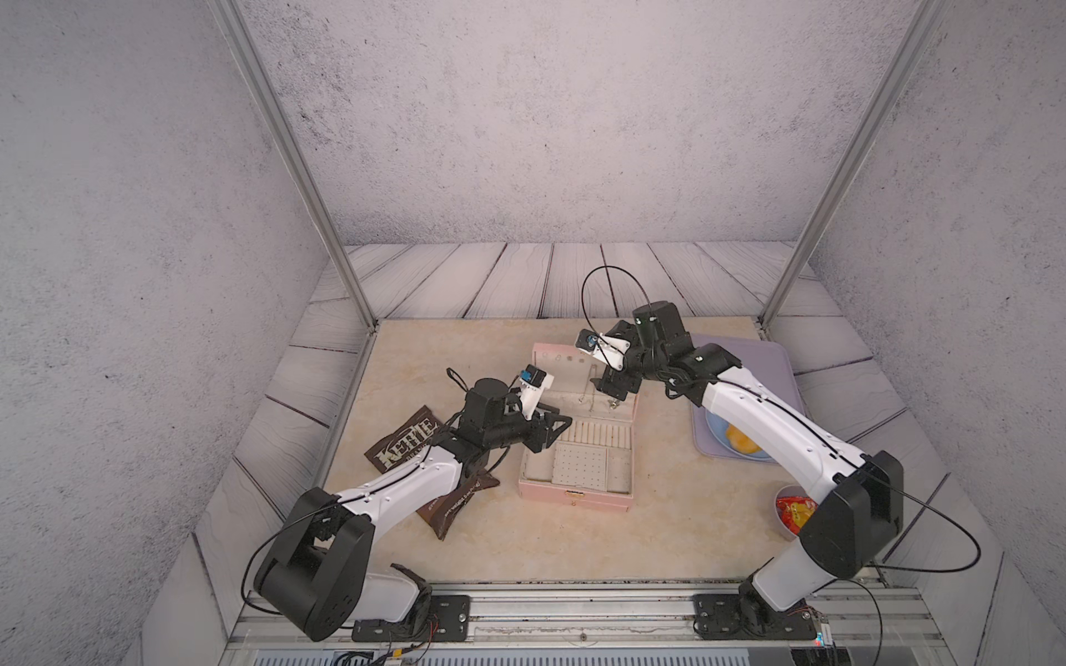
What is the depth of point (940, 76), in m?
0.712
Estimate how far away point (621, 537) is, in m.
0.842
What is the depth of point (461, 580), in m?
0.809
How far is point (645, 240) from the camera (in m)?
1.074
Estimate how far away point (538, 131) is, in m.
0.876
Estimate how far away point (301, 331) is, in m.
0.920
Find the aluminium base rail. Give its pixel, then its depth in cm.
(503, 618), 75.7 cm
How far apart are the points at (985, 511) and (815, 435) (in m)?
0.443
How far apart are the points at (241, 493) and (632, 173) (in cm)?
100.3
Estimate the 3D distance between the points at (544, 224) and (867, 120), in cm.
69.2
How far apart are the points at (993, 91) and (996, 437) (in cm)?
52.0
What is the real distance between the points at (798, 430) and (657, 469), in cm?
48.0
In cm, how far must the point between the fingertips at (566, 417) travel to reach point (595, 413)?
13.5
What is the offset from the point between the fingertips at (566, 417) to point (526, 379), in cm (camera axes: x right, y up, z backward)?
-7.5, 8.0, 8.9
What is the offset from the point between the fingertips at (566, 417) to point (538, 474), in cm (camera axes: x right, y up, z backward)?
-5.5, -12.9, -5.6
